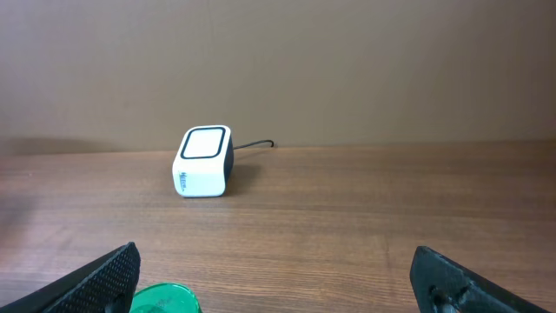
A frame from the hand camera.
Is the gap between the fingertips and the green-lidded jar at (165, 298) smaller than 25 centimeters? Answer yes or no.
yes
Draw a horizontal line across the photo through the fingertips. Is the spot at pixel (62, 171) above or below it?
above
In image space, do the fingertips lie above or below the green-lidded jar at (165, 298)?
above
